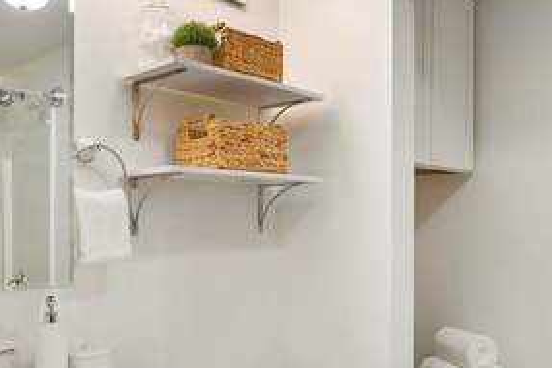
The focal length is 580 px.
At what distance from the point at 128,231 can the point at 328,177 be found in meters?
0.72

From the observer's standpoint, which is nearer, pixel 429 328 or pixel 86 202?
pixel 86 202

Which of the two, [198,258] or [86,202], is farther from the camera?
[198,258]

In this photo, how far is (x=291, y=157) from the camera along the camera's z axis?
2117mm

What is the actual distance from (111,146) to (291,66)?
774 mm

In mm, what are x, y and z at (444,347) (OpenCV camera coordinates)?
(691, 675, 2342)

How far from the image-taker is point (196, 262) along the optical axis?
6.11 ft

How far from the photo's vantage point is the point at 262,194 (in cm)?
209

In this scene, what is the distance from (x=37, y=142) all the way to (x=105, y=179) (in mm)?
217

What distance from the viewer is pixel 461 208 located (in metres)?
2.56

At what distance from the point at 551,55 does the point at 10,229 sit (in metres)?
2.07

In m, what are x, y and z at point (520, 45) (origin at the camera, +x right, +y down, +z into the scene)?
(1.00, -0.56, 2.43)

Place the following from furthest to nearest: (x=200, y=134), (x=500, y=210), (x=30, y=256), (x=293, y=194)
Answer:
(x=500, y=210) → (x=293, y=194) → (x=200, y=134) → (x=30, y=256)

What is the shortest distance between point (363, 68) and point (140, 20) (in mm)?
706

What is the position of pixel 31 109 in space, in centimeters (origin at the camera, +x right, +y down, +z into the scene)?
(-61, -18, 148)

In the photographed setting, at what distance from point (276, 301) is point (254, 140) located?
663 millimetres

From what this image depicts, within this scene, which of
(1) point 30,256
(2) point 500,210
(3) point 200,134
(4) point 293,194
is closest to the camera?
(1) point 30,256

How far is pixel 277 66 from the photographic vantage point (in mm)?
1837

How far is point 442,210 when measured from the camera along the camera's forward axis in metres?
2.62

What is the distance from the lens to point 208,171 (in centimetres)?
159

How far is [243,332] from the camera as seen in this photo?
1982 mm

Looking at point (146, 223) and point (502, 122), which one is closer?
point (146, 223)

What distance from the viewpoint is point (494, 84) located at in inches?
98.1
